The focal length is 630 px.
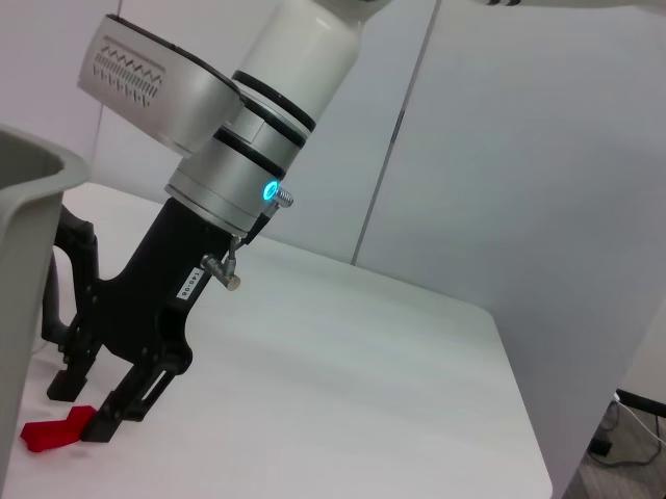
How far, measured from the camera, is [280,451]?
1.440ft

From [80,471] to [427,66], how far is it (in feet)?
1.99

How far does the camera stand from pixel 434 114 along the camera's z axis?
0.80 m

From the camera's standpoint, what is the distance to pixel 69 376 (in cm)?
40.6

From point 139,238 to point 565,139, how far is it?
525mm

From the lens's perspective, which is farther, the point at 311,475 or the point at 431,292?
the point at 431,292

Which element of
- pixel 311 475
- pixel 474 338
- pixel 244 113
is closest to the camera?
pixel 244 113

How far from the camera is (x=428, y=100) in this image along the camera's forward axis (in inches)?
31.23

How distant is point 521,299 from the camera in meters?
0.85

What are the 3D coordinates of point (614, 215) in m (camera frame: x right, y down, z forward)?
(0.363, -0.048, 0.806)

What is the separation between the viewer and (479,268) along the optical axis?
33.36 inches

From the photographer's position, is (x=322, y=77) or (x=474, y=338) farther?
(x=474, y=338)

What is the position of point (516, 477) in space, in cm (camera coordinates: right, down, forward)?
(14.7, 17.3, 49.5)

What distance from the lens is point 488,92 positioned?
782 millimetres

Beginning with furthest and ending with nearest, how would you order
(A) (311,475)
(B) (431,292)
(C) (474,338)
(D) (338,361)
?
(B) (431,292), (C) (474,338), (D) (338,361), (A) (311,475)

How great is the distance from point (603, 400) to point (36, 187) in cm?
85.1

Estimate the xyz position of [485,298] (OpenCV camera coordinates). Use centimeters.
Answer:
(21.5, 6.1, 85.8)

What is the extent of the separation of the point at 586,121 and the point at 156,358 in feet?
2.06

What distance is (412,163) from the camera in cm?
81.8

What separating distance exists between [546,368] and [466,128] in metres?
0.35

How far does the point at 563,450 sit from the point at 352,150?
0.52 m

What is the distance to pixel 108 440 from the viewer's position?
0.39 meters
